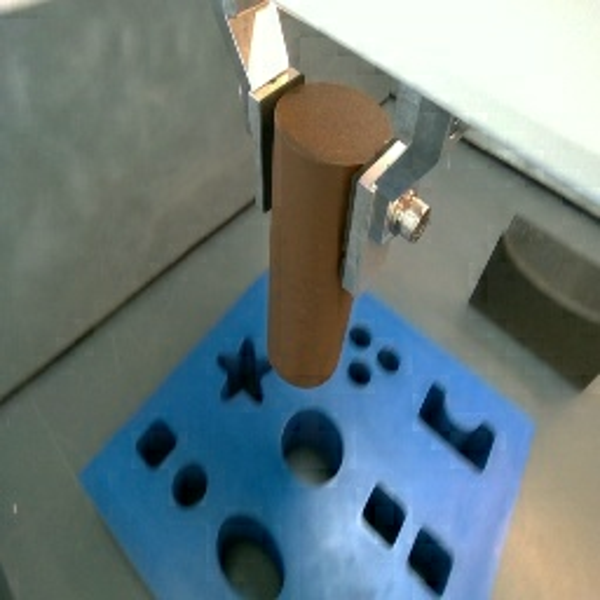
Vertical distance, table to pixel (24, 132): 0.11m
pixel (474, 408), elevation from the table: 0.05m
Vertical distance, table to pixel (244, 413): 0.05m
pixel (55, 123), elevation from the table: 0.11m
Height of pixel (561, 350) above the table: 0.02m
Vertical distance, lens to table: 0.29m
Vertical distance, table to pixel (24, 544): 0.00m
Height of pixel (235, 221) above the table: 0.00m
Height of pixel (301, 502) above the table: 0.05m
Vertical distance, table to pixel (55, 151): 0.10m
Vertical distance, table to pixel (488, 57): 0.26m
